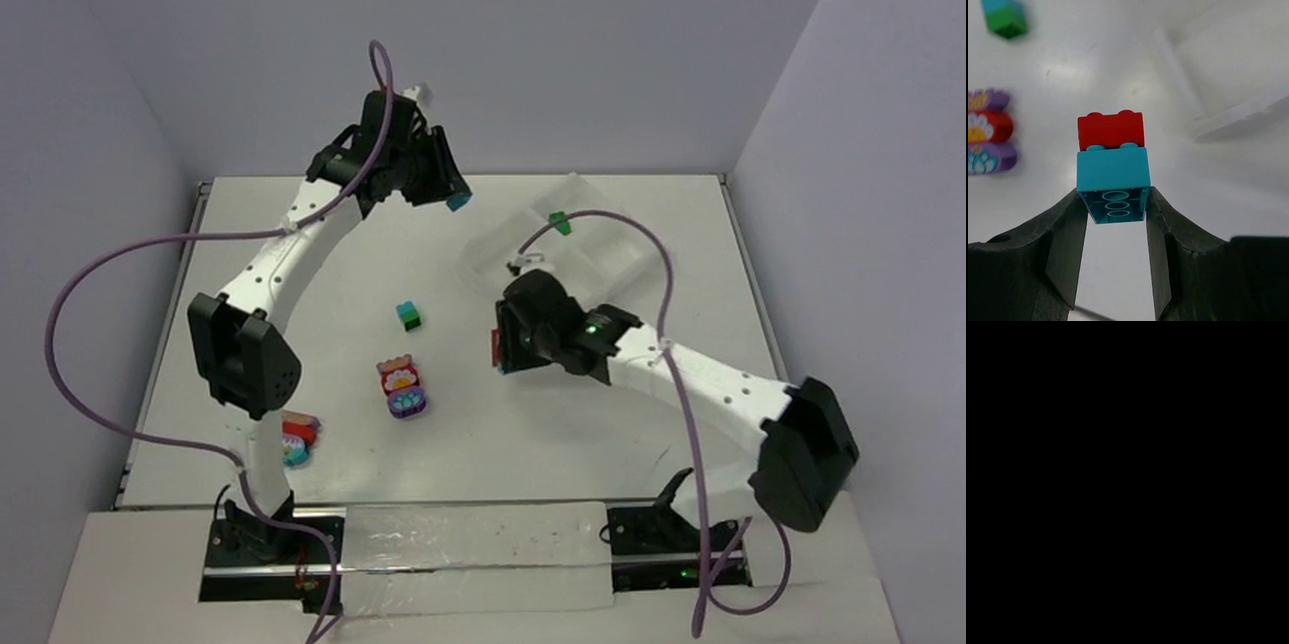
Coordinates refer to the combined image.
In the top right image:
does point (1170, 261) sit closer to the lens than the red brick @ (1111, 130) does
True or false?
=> True
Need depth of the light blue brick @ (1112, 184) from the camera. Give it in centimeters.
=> 11.2
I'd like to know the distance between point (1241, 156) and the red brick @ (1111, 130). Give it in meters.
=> 0.195
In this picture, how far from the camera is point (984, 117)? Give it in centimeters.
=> 29.9
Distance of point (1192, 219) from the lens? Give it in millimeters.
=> 294
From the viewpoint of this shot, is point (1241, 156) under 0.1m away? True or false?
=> False
